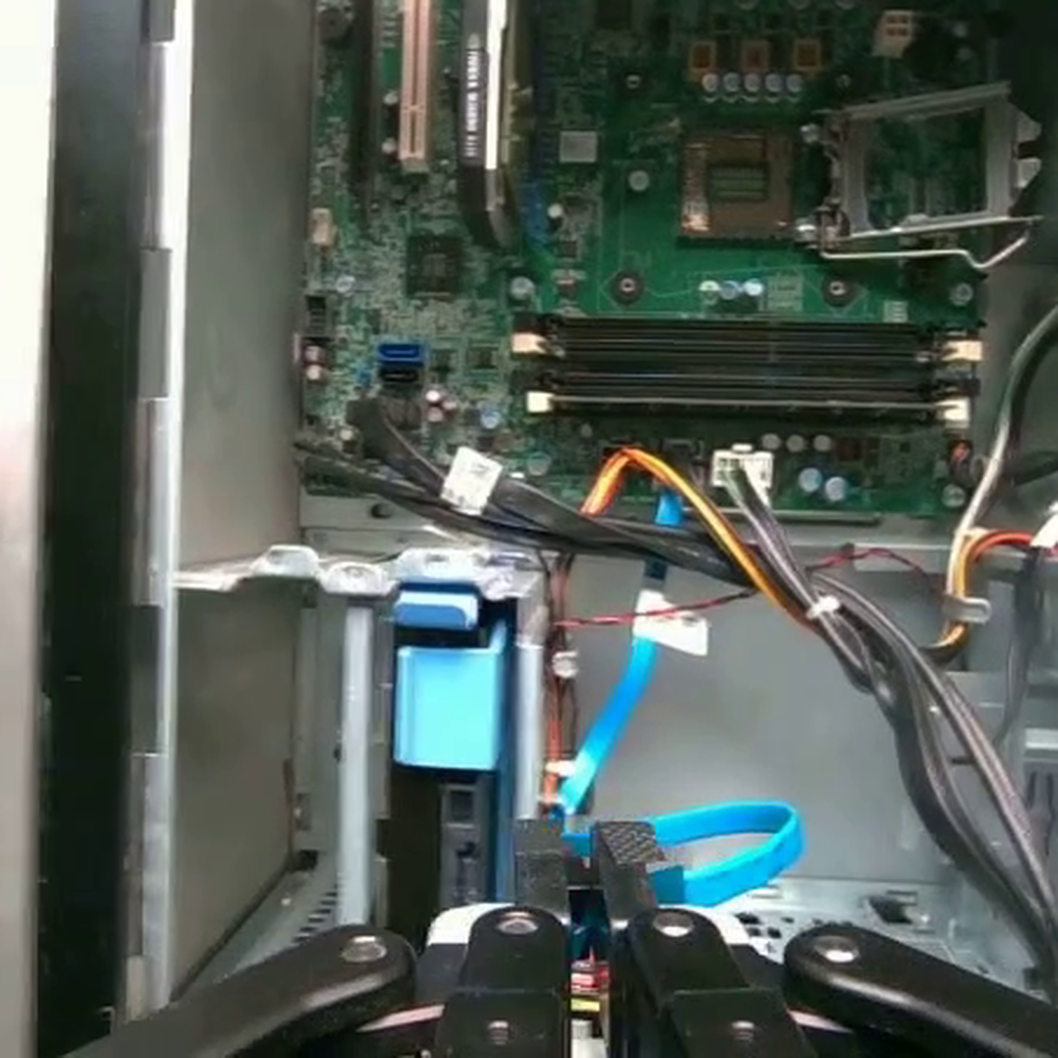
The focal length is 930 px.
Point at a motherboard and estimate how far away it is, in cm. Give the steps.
Position in the image: (672, 193)
Opposite edges: (311, 199), (1027, 230)
Size in the image = √((1027 − 311)² + (230 − 199)²) = 717 px
Real size ≈ 25.0 cm
Depth = focal length × real size ÷ size in the image = 930 × 25.0 ÷ 717 = 32.4 cm
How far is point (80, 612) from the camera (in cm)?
19.2
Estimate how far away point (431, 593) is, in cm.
20.5
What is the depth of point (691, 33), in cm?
33.6
